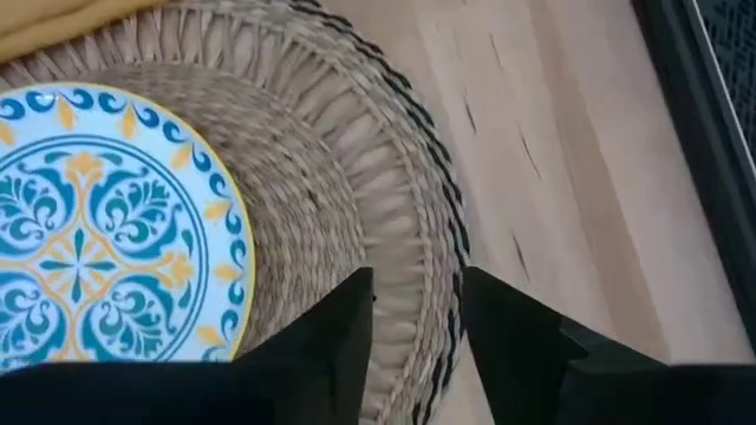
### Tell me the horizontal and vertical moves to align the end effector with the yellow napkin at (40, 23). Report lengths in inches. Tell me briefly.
Correction is 8.3 inches to the left and 3.2 inches up.

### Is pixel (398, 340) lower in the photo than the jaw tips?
Yes.

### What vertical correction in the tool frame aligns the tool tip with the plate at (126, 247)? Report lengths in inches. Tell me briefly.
It's 1.5 inches down.

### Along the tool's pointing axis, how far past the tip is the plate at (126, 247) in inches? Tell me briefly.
Around 4.0 inches to go.

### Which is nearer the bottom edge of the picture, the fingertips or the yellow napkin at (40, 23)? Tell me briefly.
The fingertips are nearer the bottom of the picture than the yellow napkin at (40, 23).

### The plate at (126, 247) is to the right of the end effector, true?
No

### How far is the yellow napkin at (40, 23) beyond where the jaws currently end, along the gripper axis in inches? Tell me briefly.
About 5.9 inches along the axis.

